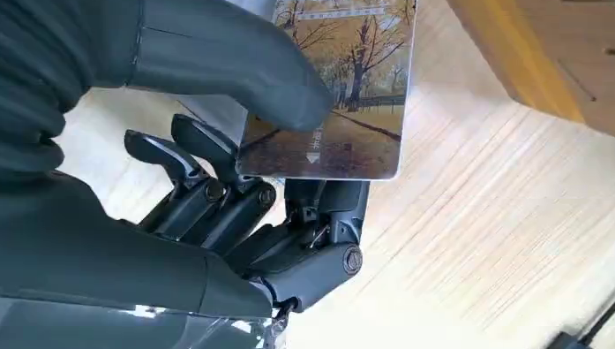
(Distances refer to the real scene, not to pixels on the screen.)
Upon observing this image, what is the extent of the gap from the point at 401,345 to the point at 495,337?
9.7 cm

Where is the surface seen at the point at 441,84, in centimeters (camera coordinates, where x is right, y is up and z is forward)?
(7.8, 5.2, 21.8)

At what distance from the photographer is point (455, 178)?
9.67 inches

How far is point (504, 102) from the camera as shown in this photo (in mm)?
232

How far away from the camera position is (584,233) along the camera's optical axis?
0.993 ft

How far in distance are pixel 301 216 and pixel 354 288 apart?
146 millimetres

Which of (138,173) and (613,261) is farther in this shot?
(613,261)

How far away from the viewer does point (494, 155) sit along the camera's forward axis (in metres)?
0.246

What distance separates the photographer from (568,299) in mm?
332

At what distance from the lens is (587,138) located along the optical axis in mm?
261

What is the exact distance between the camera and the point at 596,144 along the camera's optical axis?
26.6 cm

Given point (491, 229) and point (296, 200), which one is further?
point (491, 229)

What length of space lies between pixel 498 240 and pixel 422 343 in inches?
4.05

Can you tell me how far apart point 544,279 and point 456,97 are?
0.197 m

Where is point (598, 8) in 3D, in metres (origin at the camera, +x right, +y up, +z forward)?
(0.097, 0.055, 0.121)

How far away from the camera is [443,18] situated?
203mm

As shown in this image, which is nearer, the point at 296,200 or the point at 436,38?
the point at 296,200

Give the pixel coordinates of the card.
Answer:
(345, 81)
